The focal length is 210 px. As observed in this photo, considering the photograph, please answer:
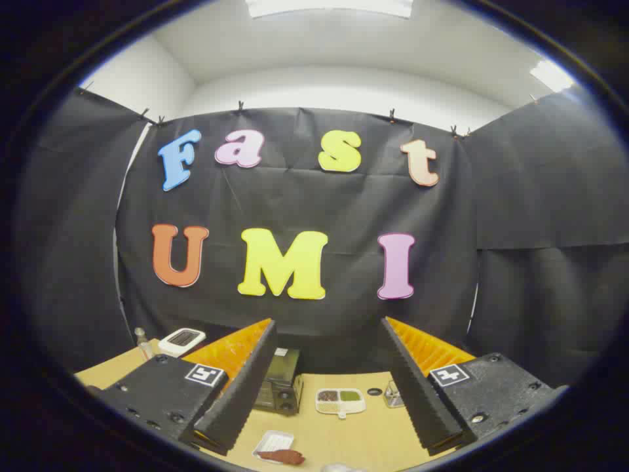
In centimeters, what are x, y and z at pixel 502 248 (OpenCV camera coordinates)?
(80.0, 5.6, 63.1)

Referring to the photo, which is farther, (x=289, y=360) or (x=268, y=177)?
(x=268, y=177)

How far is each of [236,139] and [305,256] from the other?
720 mm

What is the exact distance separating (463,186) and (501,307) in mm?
692

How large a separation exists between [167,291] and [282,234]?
0.620m

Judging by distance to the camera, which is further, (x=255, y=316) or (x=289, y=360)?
(x=255, y=316)

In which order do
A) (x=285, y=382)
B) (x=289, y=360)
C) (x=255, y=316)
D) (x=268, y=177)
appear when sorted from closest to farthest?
(x=285, y=382)
(x=289, y=360)
(x=255, y=316)
(x=268, y=177)

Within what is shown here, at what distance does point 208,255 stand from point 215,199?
0.901 feet

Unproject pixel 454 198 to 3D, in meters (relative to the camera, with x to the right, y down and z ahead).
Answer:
(0.651, -0.205, 0.818)

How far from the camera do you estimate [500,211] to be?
25.58 inches

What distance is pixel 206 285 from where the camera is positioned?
775mm

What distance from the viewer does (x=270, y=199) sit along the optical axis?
2.777ft

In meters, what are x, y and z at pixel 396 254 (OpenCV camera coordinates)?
(0.316, 0.079, 0.768)

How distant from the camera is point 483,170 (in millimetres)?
744

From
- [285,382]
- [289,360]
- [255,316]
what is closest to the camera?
[285,382]

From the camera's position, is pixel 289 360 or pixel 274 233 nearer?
pixel 289 360

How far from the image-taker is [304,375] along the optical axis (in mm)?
664

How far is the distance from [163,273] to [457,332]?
1402 mm

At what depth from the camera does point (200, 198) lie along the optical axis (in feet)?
2.742

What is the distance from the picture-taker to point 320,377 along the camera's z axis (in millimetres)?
645

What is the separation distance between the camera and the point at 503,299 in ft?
1.867

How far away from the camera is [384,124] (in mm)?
887

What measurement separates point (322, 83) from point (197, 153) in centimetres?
84.6
